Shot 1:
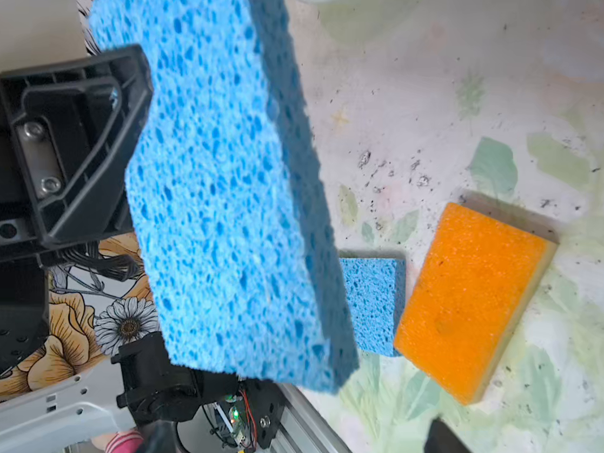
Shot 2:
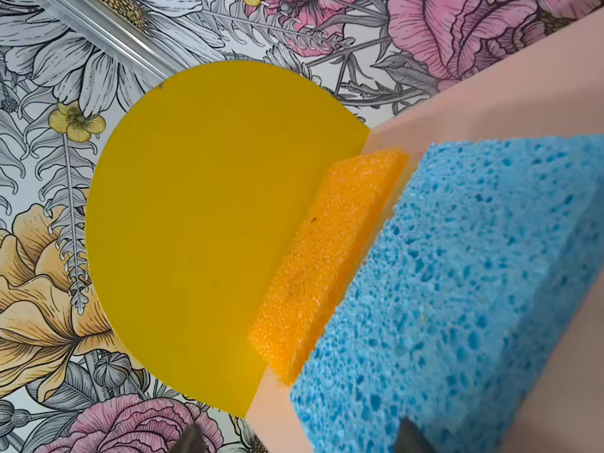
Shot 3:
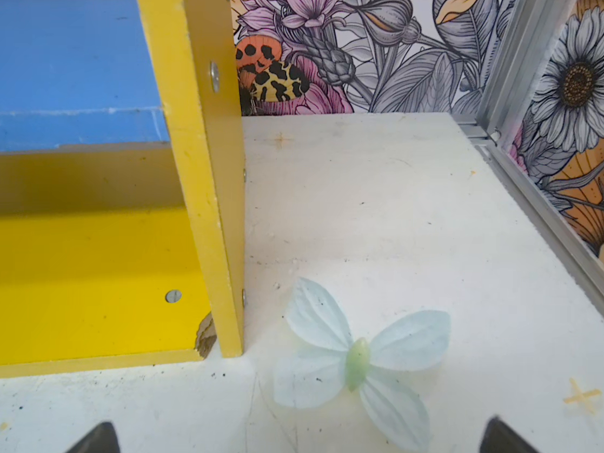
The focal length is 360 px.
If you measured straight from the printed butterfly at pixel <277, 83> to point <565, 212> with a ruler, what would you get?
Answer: 338 millimetres
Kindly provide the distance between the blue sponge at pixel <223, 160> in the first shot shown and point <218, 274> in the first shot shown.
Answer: 33 millimetres
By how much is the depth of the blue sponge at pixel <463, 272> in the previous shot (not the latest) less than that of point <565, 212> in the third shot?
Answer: 271 millimetres
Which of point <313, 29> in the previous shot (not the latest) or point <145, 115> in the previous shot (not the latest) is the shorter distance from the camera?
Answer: Point <145, 115> in the previous shot (not the latest)
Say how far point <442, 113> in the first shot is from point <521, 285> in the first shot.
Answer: 141 millimetres
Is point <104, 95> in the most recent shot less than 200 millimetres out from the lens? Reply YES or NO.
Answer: YES
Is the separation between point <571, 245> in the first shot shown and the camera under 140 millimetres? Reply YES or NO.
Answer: NO
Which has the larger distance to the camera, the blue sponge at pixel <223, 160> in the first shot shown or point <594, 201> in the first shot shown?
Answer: Point <594, 201> in the first shot shown
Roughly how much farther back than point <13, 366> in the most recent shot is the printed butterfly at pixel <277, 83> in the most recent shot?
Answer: 234 millimetres
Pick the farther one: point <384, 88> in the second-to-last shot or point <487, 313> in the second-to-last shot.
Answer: Point <384, 88> in the second-to-last shot
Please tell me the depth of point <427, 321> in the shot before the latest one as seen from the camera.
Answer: 110 millimetres
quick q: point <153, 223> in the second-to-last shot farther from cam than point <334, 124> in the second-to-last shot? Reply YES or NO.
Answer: NO
